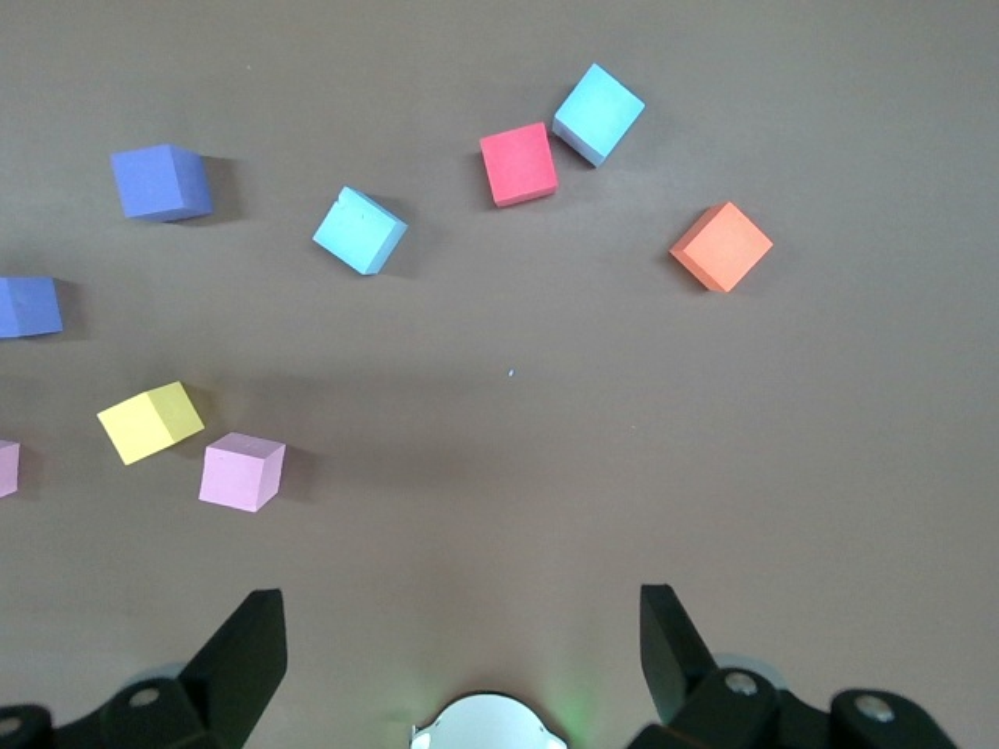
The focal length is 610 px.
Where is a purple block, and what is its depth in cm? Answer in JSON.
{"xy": [8, 448], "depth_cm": 67.5}
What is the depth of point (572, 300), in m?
0.64
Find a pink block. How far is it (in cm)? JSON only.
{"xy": [241, 479], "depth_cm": 62.5}
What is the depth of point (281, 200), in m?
0.63
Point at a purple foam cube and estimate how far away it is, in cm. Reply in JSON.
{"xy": [161, 180], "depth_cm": 57.5}
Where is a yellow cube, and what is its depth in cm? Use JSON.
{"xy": [153, 420], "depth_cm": 61.2}
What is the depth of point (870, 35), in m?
0.58
